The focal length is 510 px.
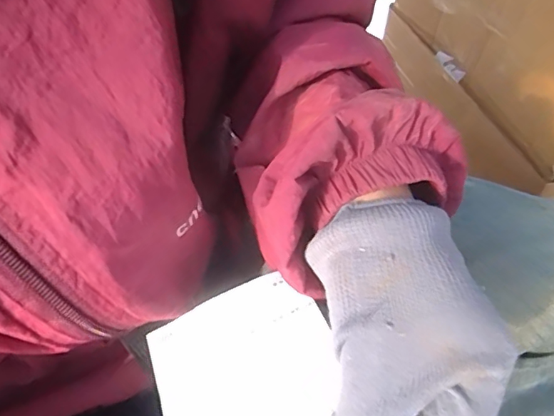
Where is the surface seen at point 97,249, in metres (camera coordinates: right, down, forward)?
(-0.065, 0.014, 0.195)

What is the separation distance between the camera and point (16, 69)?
172 millimetres

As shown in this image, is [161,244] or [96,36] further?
[161,244]

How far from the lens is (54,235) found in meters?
0.190

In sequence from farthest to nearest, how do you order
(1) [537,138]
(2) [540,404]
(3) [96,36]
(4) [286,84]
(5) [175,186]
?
(1) [537,138], (2) [540,404], (4) [286,84], (5) [175,186], (3) [96,36]

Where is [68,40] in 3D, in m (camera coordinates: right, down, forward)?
(-0.069, -0.056, 0.173)

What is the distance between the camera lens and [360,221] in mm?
194

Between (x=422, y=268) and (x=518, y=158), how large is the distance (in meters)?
0.410

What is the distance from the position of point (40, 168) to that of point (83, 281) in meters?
0.045

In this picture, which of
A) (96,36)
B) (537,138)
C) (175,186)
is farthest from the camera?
(537,138)

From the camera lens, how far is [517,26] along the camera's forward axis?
0.459 meters

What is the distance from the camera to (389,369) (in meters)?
0.181

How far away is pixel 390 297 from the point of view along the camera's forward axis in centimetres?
18.4

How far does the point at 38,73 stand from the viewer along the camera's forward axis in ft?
0.576

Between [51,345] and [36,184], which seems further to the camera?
[51,345]

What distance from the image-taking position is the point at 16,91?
0.575 feet

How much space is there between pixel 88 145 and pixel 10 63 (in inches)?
1.39

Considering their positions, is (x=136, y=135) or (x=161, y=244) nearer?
(x=136, y=135)

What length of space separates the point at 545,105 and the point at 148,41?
0.425 metres

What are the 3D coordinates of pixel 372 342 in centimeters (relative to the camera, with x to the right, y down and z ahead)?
(3.5, 4.8, 18.2)

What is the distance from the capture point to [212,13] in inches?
9.36

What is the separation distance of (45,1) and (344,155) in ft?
0.384

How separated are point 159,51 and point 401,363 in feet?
0.461
